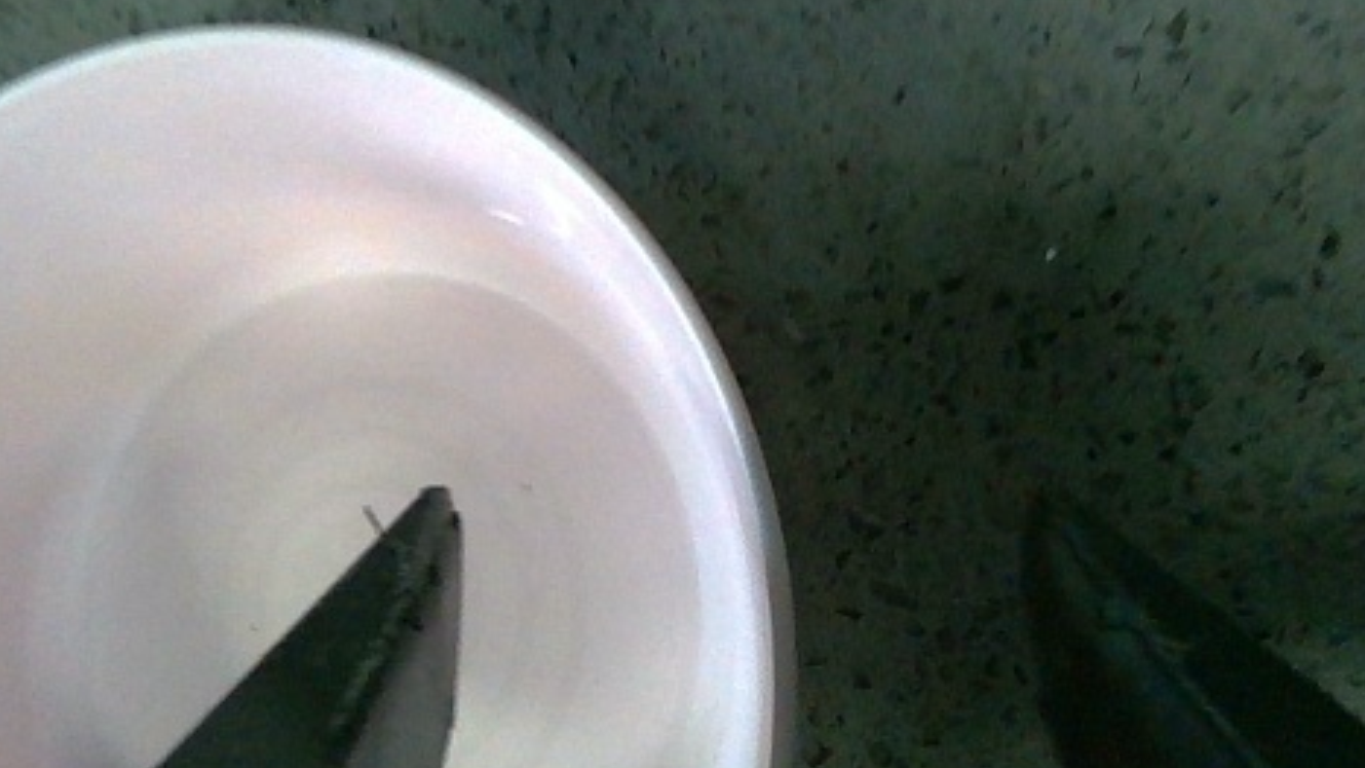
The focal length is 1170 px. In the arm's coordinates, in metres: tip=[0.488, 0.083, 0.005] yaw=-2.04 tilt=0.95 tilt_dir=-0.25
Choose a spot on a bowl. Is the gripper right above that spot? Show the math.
Bowl: pixel (147, 512)
Going straight down, the gripper lands at: (732, 519)
Gap right in the picture ≈ -0.083 m
Gap up in the picture ≈ 0.008 m
Picture right, in the arm's axes = (cos(yaw), sin(yaw)) = (cos(-2.04), sin(-2.04)) = (-0.452, -0.892)
Picture up, in the arm's axes = (-sin(yaw), cos(yaw)) = (0.892, -0.452)
Move = gap right * picture right + gap up * picture up = -0.083 * (-0.452, -0.892) + 0.008 * (0.892, -0.452) = (0.045, 0.070) m
New position = tip + move = (0.488, 0.083) + (0.045, 0.070) = (0.533, 0.153) m
Length of the move = sqrt(0.045^2 + 0.070^2) = 0.083 m
Lined up (within 0.02 m)? 0.083 >= 0.02, so no
